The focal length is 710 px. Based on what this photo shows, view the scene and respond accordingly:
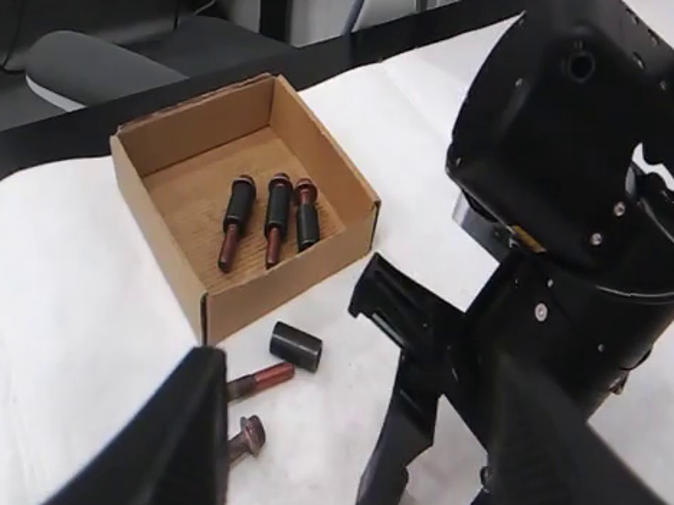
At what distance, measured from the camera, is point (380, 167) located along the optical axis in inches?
21.71

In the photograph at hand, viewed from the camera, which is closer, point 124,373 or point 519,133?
point 519,133

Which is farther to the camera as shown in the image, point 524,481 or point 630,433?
point 630,433

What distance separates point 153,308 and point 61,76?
36.7 centimetres

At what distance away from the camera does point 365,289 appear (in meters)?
0.329

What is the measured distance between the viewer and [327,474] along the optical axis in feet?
1.257

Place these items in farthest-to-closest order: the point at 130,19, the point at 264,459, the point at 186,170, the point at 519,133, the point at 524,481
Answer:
the point at 130,19 > the point at 186,170 > the point at 264,459 > the point at 519,133 > the point at 524,481

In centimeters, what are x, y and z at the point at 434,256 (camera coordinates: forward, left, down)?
(49.2, -6.7, 0.3)

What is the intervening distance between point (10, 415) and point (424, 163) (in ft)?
1.091

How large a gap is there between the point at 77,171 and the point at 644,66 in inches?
16.15

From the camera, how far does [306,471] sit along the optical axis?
1.256 ft

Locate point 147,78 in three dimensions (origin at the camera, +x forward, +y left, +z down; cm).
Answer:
(70.0, 18.7, -17.3)

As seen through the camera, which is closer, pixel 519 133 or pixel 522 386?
pixel 522 386

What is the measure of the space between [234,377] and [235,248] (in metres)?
0.094

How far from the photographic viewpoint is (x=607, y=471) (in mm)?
89

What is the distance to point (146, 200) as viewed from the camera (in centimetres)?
45.2

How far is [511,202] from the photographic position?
245 millimetres

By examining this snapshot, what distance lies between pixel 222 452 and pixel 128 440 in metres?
0.027

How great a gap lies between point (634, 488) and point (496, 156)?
0.534ft

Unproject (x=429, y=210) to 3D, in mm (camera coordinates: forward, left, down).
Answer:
(522, -69, -31)

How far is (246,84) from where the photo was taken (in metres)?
0.539

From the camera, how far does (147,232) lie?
472 millimetres

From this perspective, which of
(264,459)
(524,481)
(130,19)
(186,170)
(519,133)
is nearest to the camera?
(524,481)
